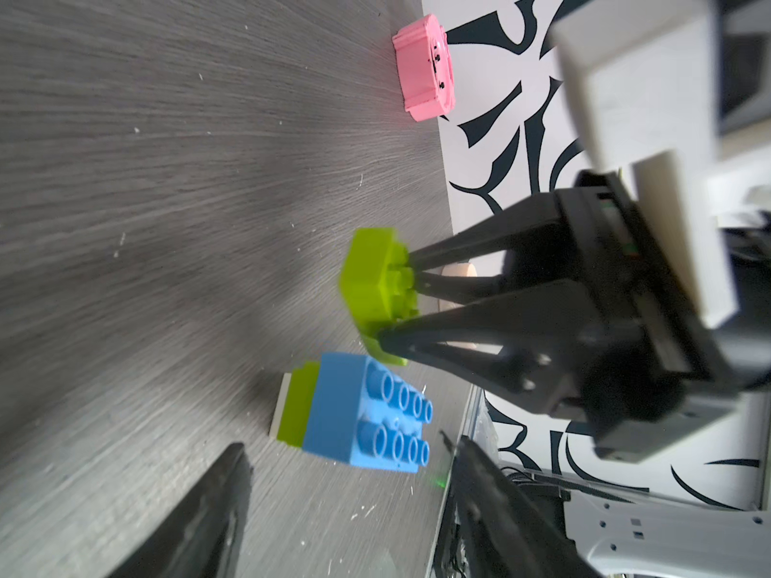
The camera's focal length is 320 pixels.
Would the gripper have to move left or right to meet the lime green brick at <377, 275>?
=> right
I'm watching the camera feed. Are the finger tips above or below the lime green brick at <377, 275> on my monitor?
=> below
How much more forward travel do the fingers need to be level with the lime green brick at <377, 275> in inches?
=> 1.7
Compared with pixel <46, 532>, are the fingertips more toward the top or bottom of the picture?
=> top
